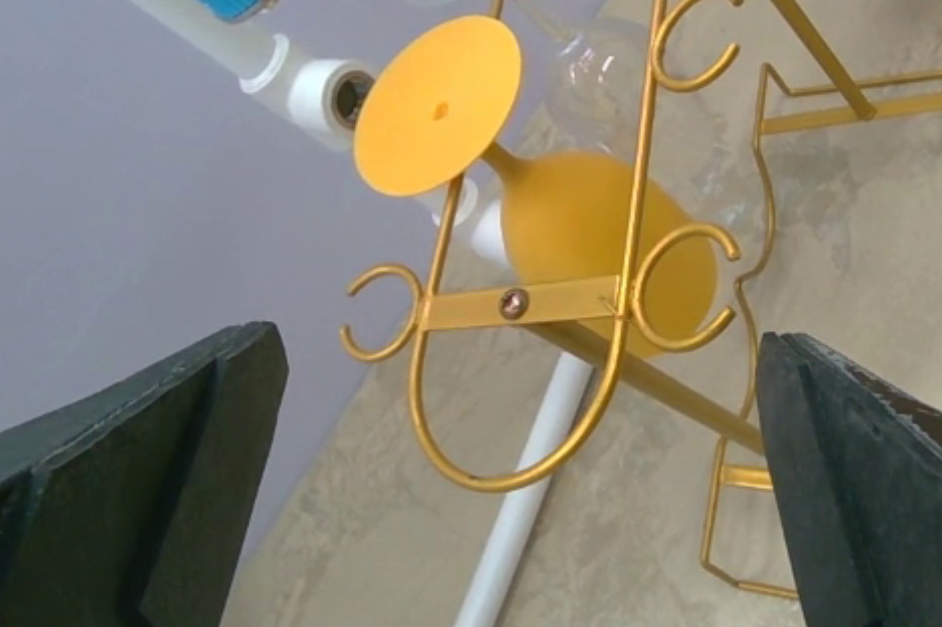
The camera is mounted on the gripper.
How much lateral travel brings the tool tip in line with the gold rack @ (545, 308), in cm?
0.3 centimetres right, roughly.
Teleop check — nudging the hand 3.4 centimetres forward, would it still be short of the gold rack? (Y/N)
Y.
